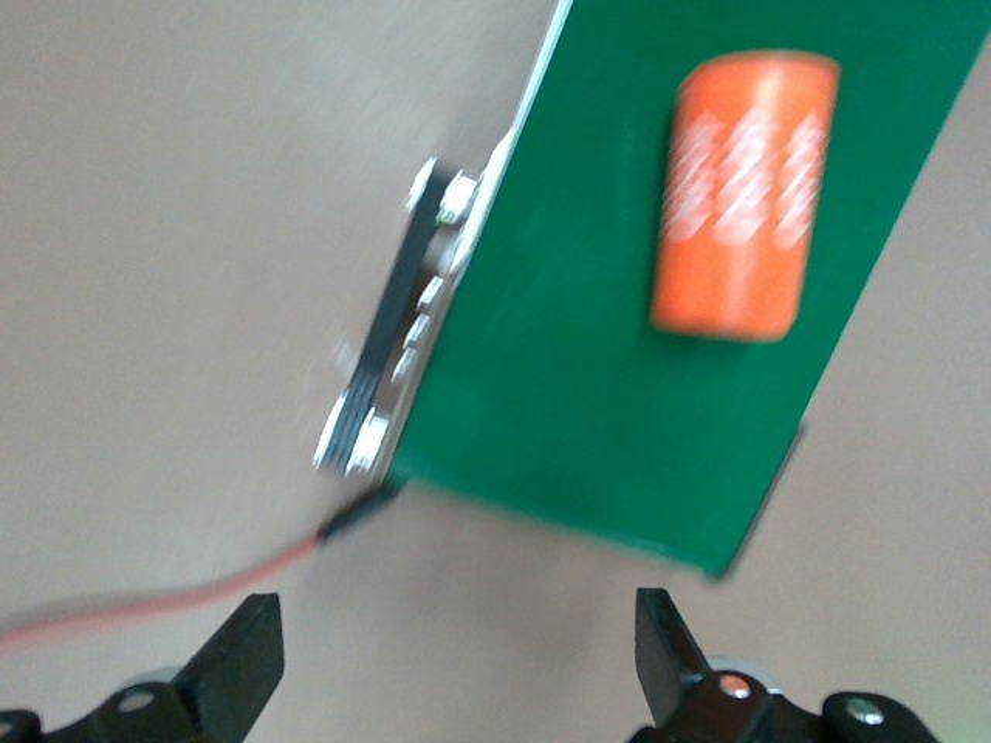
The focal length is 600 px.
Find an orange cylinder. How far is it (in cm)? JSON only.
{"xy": [754, 109], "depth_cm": 18.5}
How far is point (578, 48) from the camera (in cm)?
20.2
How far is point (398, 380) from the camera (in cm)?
23.0
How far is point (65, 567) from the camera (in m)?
0.292
